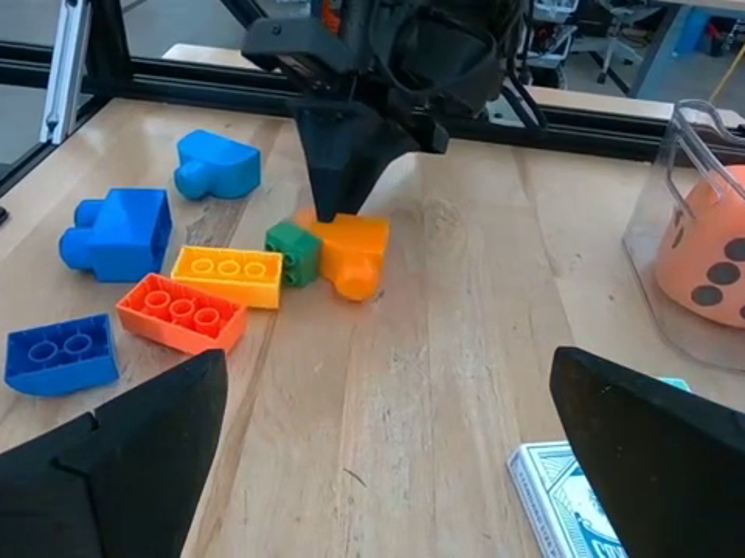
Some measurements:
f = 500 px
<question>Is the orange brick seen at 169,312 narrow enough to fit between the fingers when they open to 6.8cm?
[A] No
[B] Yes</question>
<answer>B</answer>
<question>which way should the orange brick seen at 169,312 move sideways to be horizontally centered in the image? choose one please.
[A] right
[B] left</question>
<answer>A</answer>
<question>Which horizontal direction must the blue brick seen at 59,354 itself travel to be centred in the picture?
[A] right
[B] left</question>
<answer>A</answer>
